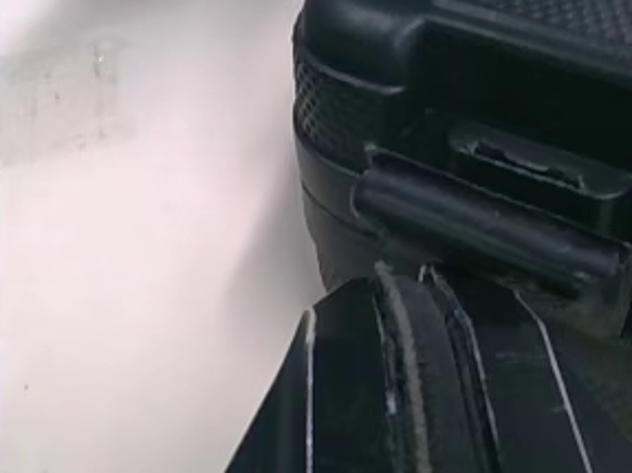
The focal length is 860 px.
### Looking at this photo, what's the depth of the spot at (498, 225) (cm)? Roughly is fine.
9 centimetres

### Distance, point (157, 278) to point (428, 119) (cm)? Roughly is fine.
7 centimetres

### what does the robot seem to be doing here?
Opening or handling a hard case

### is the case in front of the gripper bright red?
No, the case is black.

### distance from the spot at (498, 225) to point (329, 392) (cm)? Roughly is fine.
3 centimetres

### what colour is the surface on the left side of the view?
Off-white

### Let me know whether point (428, 119) is farther from the camera than 4 centimetres. True or false?
true

